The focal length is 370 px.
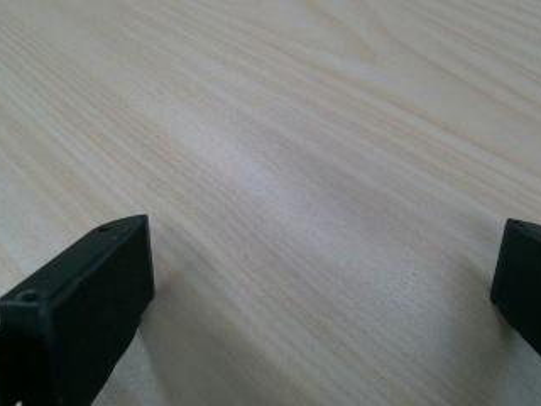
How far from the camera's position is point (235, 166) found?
0.404ft

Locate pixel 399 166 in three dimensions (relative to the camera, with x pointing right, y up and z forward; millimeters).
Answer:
(43, 12, 120)

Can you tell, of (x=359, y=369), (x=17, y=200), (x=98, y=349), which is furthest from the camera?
(x=17, y=200)

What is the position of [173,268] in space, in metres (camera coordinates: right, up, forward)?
(-0.028, -0.019, 0.109)

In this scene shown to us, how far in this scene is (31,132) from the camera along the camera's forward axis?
13.5cm

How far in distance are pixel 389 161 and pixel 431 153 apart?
0.015 m

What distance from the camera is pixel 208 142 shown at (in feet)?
0.421

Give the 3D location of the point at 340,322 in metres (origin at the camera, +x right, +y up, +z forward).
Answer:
(0.019, -0.033, 0.099)

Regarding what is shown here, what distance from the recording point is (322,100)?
0.440 feet

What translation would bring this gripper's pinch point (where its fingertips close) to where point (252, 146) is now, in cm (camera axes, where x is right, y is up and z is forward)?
(-1.9, 2.8, 1.5)

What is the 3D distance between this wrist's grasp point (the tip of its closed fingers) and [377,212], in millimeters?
21

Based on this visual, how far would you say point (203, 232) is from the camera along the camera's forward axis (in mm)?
113

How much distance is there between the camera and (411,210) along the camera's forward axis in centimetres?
11.2

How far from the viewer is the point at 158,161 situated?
4.96 inches

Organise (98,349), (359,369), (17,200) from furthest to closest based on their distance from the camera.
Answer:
(17,200), (359,369), (98,349)

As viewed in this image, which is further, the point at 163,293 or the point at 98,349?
the point at 163,293

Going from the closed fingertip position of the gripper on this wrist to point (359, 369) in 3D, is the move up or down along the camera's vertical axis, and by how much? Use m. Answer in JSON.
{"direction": "down", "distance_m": 0.035}

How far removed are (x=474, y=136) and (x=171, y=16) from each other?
132 mm

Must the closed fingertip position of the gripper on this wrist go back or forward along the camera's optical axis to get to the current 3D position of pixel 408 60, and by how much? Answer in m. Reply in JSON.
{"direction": "forward", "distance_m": 0.029}

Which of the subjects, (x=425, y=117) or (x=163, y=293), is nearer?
(x=163, y=293)

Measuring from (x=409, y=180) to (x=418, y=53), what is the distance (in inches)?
2.32

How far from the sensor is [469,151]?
121mm

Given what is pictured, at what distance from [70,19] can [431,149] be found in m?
0.160

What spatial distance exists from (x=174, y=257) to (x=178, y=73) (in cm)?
7.5

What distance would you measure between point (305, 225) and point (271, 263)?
1.6 centimetres

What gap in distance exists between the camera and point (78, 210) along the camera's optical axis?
0.119 meters

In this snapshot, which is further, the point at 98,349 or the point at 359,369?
the point at 359,369
